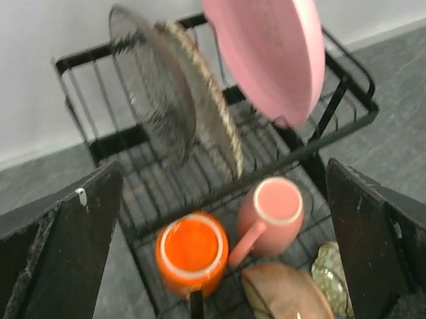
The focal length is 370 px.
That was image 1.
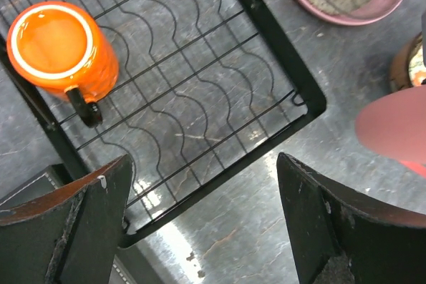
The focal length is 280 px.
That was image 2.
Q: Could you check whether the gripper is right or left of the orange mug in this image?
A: right
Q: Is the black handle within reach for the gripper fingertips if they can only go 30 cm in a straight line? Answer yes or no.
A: yes
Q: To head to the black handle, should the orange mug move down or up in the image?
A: down
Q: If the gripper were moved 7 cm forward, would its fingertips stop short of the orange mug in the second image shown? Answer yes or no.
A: yes
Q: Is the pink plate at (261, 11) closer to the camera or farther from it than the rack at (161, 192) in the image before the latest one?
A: closer
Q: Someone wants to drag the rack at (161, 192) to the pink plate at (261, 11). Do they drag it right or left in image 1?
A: right
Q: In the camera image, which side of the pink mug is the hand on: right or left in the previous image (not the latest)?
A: left
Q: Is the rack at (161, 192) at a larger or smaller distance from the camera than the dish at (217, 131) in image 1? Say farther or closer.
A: farther
